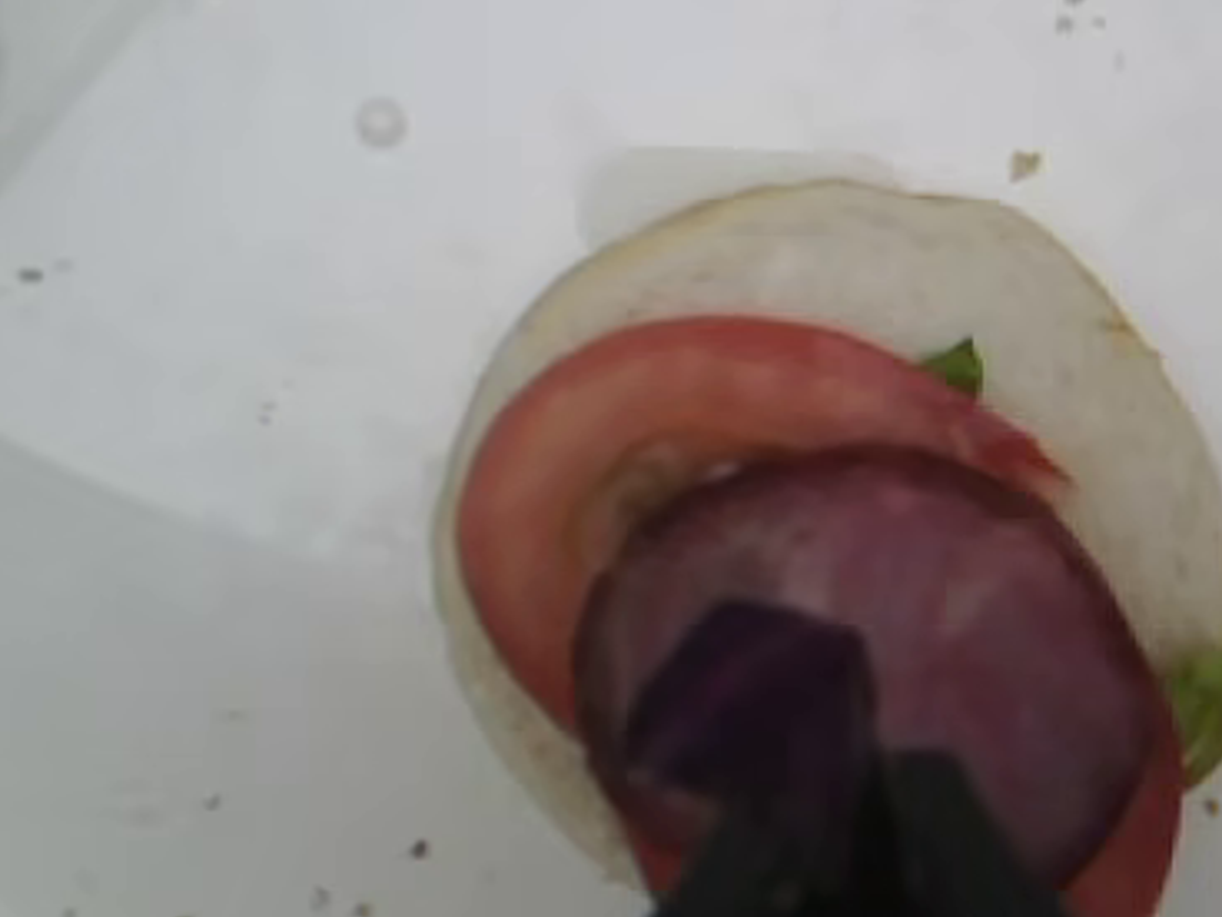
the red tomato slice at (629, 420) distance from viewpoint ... 0.178 metres.
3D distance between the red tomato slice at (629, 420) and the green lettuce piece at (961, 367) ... 0.038 metres.
